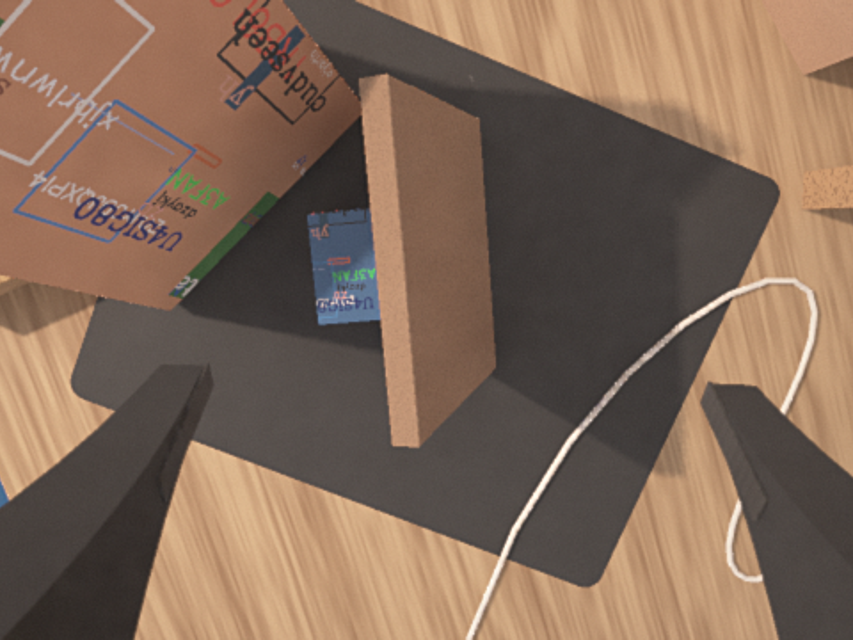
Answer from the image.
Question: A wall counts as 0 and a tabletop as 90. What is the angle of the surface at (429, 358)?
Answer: Around 19°.

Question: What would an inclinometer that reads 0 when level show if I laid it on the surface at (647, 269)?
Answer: Around 0°.

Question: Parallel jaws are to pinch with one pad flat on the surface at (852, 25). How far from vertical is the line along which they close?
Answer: Around 90°.

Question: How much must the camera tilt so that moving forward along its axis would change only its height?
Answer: Around 8°.

